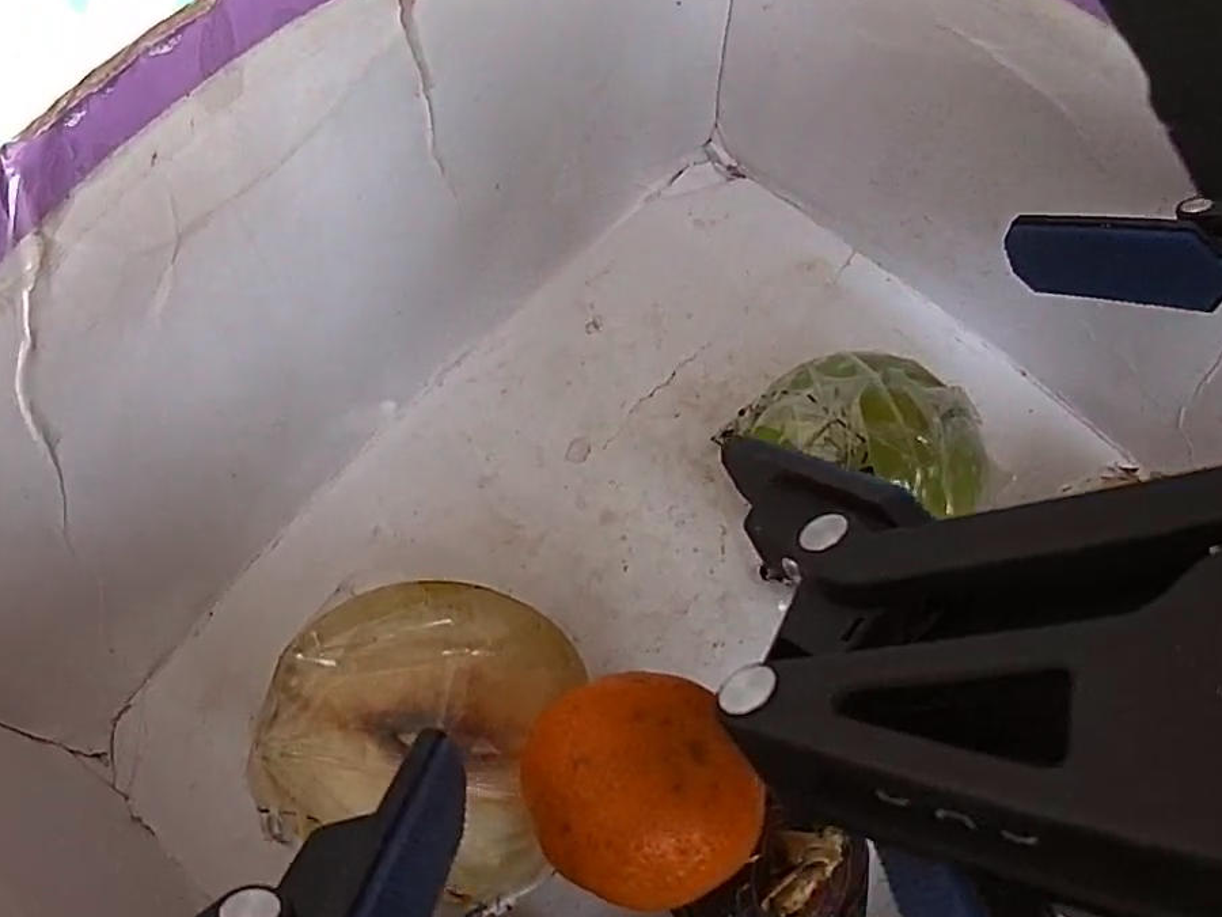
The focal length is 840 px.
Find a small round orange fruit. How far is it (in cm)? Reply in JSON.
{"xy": [645, 807], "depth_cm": 11.2}
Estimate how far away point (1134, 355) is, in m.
0.19
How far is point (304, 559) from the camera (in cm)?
18.3
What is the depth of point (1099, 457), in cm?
21.4
